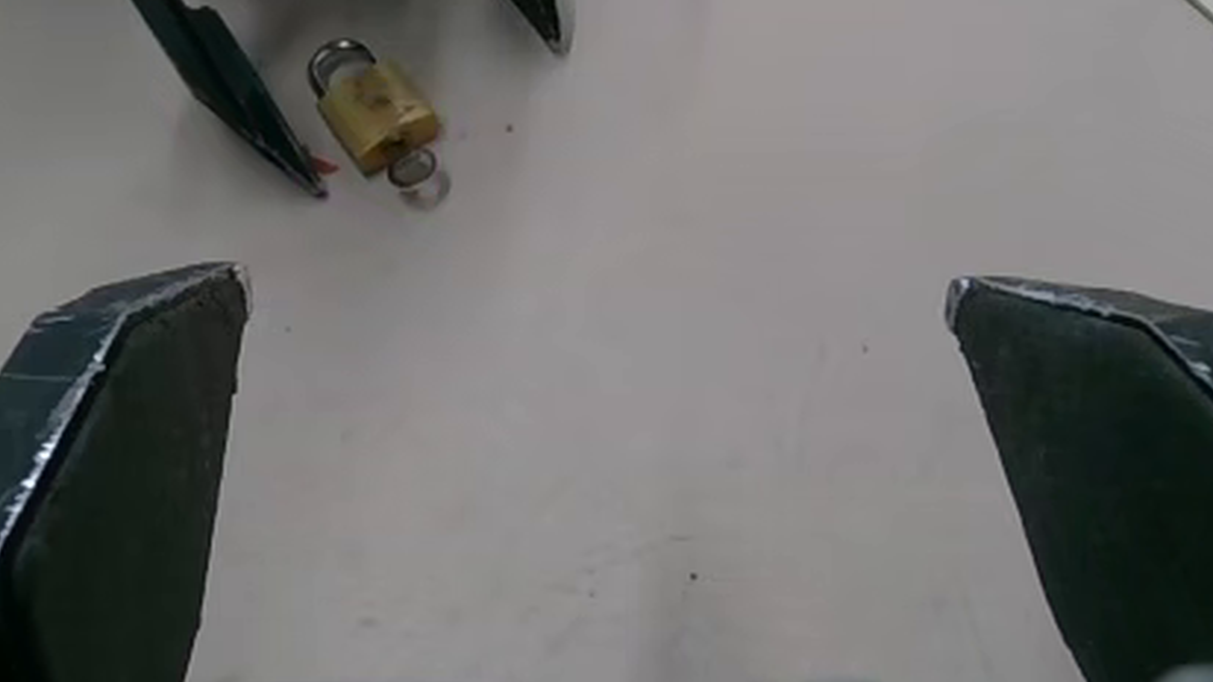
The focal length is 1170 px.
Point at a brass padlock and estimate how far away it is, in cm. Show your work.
Position in the image: (374, 110)
Endpoints: (333, 128), (406, 79)
Span in pixels = √((406 - 333)² + (128 - 79)²) = 88 px
Actual span ≈ 2.1 cm
Distance = focal length × actual span / span in pixels = 1170 × 2.1 / 88 = 27.9 cm
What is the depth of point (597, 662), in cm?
21.5
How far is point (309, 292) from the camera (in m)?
0.267
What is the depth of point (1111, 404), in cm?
7.9
